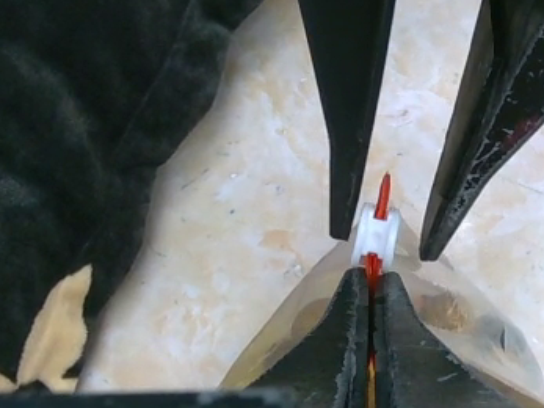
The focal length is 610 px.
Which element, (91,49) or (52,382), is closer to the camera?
(91,49)

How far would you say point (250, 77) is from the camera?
45.7 cm

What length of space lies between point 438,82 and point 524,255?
13.3cm

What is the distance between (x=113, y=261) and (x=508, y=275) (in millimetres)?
240

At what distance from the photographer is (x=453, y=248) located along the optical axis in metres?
0.367

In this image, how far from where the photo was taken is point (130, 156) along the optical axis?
0.389 meters

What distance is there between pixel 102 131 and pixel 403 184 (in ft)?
0.606

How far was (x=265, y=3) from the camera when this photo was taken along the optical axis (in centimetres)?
47.5

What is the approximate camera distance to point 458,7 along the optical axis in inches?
16.57

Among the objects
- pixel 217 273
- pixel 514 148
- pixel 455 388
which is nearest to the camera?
pixel 455 388

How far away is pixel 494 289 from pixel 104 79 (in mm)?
256

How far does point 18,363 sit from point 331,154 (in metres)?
0.277

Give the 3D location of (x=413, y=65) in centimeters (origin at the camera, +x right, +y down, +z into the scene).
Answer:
(9.8, -9.7, 41.8)

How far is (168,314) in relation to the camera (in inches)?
16.29

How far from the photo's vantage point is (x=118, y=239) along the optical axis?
38.8 centimetres

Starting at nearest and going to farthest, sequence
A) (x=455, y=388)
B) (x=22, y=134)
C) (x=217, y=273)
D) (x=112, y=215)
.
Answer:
(x=455, y=388) < (x=22, y=134) < (x=112, y=215) < (x=217, y=273)

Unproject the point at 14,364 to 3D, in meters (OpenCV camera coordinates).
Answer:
(-0.140, 0.089, 0.361)

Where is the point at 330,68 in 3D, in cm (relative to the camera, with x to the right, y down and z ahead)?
(1.3, -2.9, 13.3)

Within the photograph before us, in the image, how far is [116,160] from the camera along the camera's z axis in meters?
0.384

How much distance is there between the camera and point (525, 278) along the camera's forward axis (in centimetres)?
34.6

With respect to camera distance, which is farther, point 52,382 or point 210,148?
point 210,148

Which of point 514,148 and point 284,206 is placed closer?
point 514,148
